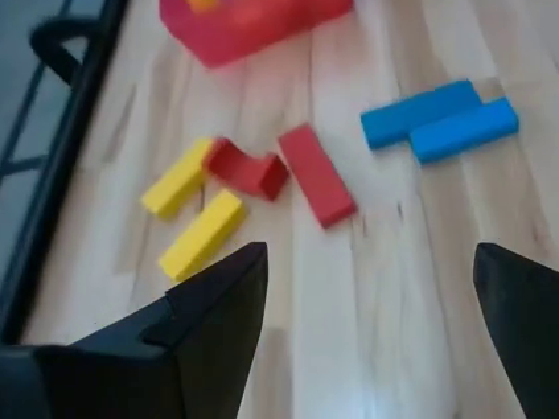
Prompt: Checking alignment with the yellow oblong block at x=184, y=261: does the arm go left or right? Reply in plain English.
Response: From what I can see, left.

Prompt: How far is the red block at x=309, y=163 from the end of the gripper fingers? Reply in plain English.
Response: The red block at x=309, y=163 is 22.8 cm away.

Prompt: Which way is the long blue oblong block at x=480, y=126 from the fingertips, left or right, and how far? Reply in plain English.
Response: 9.6 cm to the right, approximately.

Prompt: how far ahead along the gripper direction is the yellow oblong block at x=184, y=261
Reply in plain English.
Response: 18.1 cm.

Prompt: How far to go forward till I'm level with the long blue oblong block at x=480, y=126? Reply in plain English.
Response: Something like 20.9 cm.

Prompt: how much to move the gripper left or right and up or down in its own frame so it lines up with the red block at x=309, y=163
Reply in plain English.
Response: Move 2.9 cm to the left and 4.2 cm down.

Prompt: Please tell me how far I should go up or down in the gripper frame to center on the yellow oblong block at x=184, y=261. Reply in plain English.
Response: That's 10.5 cm down, gripper frame.

